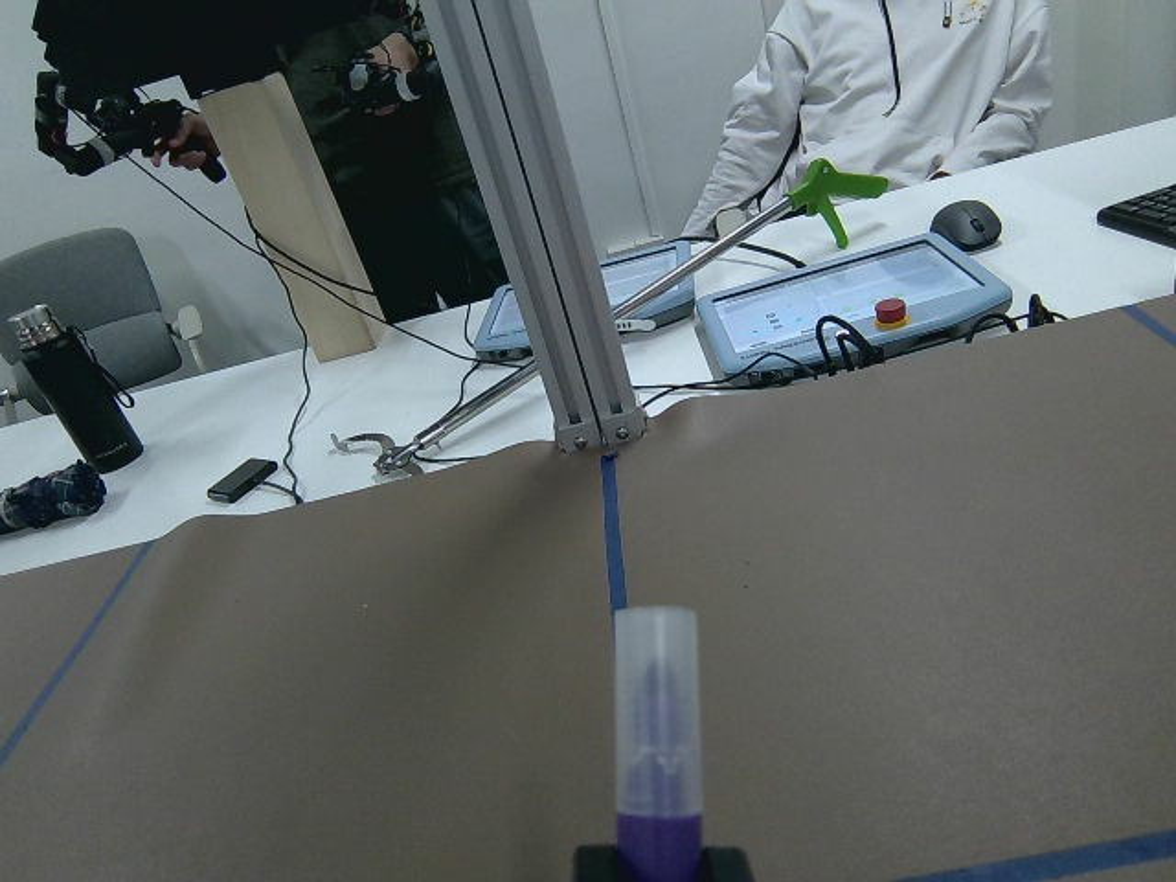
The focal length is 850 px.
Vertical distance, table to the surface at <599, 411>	0.03 m.
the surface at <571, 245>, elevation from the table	0.16 m.
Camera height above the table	0.33 m.
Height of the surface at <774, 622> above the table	0.00 m.
